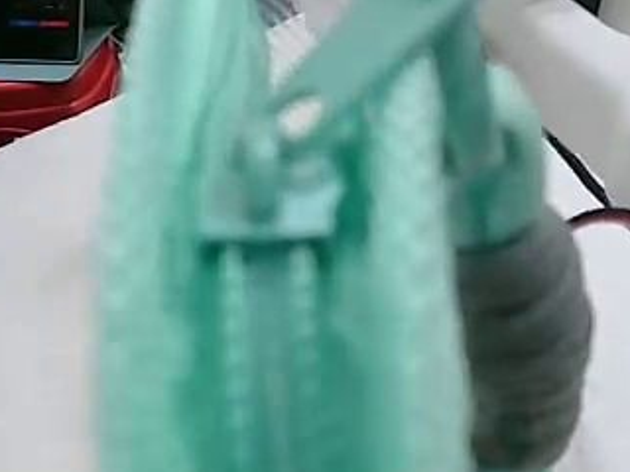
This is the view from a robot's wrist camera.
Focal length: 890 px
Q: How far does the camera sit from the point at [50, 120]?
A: approx. 116.7 cm
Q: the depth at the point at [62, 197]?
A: approx. 43.2 cm
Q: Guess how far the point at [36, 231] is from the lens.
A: approx. 41.3 cm
